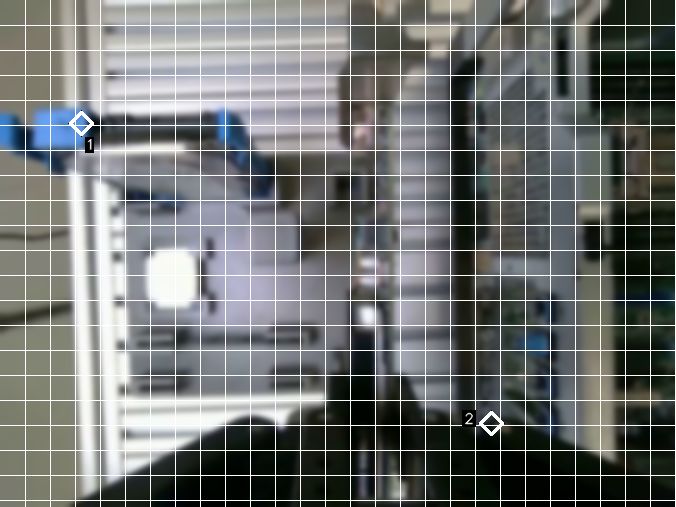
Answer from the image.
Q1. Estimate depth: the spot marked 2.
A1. 11.2 cm

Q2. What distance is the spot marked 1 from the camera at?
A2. 20.2 cm

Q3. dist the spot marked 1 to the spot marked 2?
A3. 22.0 cm

